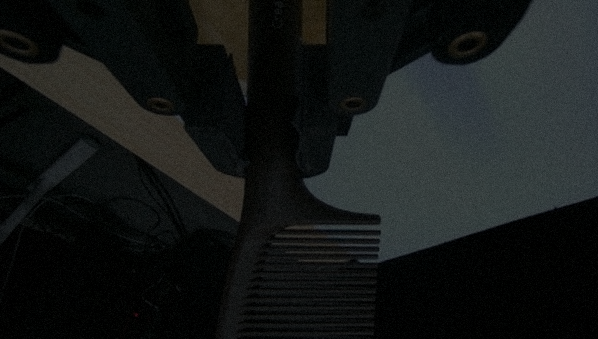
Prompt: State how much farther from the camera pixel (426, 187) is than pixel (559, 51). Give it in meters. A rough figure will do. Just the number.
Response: 0.11

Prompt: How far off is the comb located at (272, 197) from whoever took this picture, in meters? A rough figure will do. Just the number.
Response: 0.09

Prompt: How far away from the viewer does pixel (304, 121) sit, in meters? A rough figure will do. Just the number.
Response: 0.07

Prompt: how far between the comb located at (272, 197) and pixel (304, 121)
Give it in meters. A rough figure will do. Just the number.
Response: 0.03

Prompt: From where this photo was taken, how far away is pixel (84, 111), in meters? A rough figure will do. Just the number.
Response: 0.30

